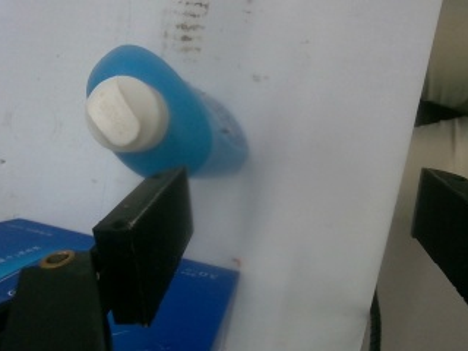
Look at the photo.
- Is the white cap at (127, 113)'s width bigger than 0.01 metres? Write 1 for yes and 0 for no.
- 1
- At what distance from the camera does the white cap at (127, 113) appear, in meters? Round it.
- 0.13 metres
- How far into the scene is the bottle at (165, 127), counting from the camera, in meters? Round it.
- 0.14 metres
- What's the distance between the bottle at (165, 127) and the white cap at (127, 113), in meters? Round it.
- 0.02 metres
